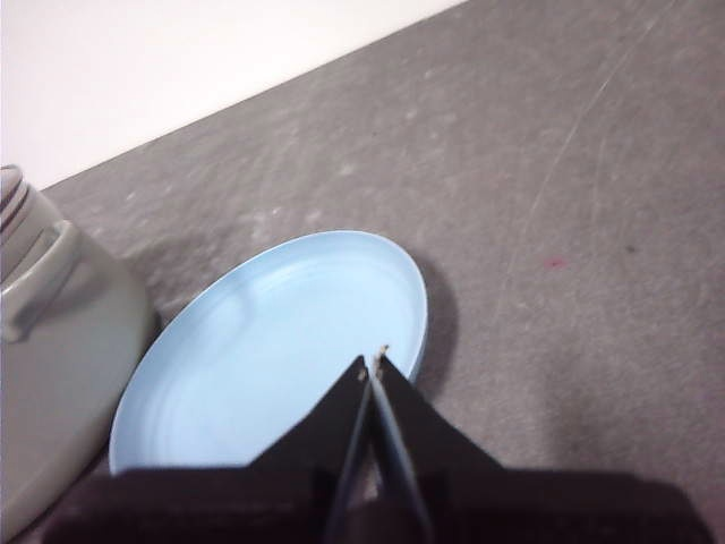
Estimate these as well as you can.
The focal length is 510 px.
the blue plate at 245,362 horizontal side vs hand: Left
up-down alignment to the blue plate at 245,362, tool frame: Down by 0.101 m
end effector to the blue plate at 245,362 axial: 0.170 m
